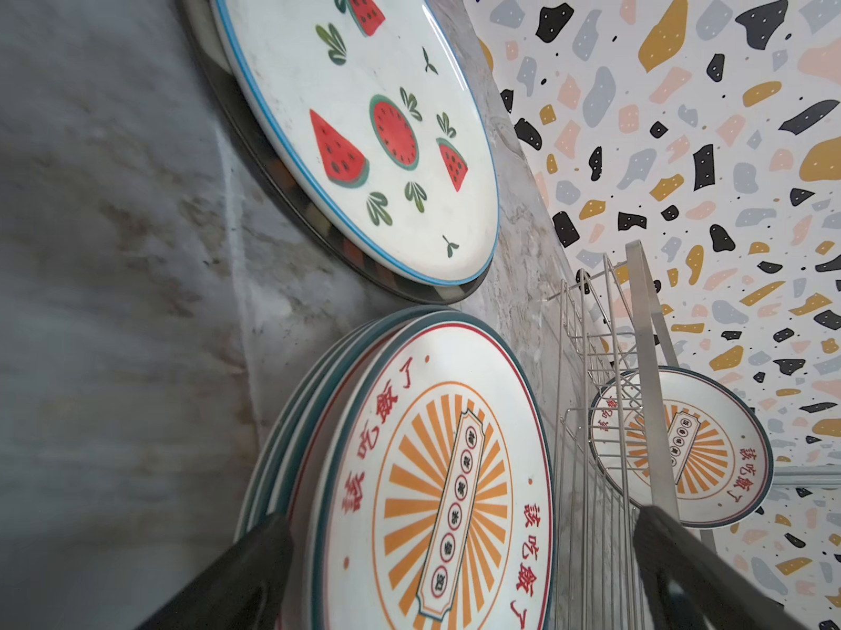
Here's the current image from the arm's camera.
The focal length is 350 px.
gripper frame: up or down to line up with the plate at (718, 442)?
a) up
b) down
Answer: b
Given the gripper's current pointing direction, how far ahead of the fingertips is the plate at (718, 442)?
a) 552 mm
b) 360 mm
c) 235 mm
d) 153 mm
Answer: c
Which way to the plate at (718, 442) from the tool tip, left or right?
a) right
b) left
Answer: a
